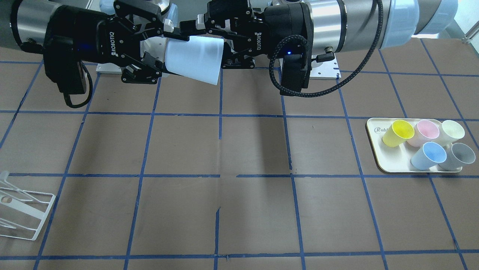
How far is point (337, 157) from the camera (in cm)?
90.6
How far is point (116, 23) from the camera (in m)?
0.373
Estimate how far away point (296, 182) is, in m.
0.855
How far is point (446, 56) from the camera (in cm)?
118.5
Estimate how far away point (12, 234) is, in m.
0.735
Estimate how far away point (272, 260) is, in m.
0.734
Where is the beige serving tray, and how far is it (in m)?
(399, 158), 0.909 m
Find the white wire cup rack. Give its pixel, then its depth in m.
(22, 216), 0.752 m
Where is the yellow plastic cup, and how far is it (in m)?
(399, 131), 0.919 m
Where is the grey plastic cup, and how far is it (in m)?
(458, 155), 0.880 m
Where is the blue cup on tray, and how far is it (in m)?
(431, 154), 0.872 m
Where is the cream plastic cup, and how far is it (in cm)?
(449, 132), 92.0 cm
